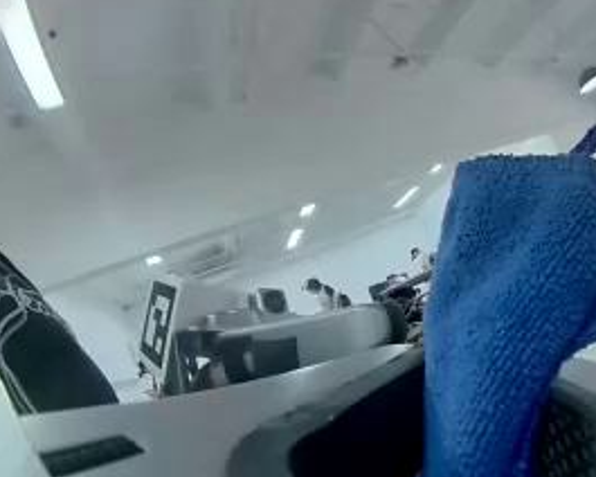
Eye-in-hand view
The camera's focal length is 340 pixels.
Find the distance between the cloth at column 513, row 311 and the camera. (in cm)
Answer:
6.9 cm
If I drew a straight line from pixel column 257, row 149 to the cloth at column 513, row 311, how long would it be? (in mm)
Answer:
3937 mm
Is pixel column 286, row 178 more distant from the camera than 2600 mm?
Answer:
yes
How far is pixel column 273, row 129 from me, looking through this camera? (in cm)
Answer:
381.0 cm
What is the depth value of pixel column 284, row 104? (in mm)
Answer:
3746 mm
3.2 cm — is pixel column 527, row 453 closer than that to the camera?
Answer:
no
